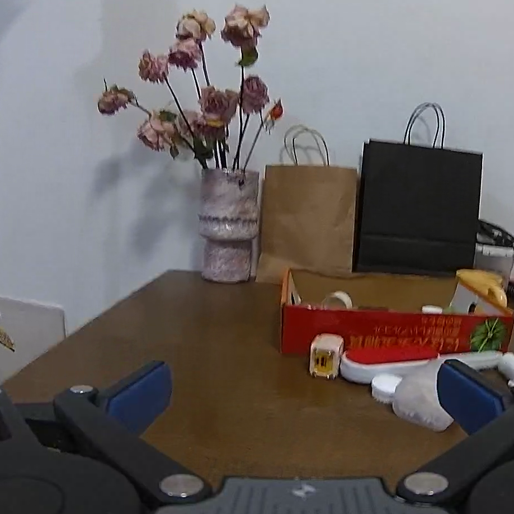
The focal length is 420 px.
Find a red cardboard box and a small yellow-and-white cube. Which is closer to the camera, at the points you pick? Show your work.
Red cardboard box: at (397, 333), depth ≈ 53.9 cm
Small yellow-and-white cube: at (326, 356), depth ≈ 48.3 cm
Depths: 48.3 < 53.9
Closer: small yellow-and-white cube
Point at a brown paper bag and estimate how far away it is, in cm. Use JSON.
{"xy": [311, 218], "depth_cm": 91.3}
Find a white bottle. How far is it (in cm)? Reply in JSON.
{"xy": [417, 400], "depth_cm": 38.7}
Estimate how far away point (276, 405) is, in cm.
41.8
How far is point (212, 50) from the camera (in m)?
0.915
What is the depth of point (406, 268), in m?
0.875
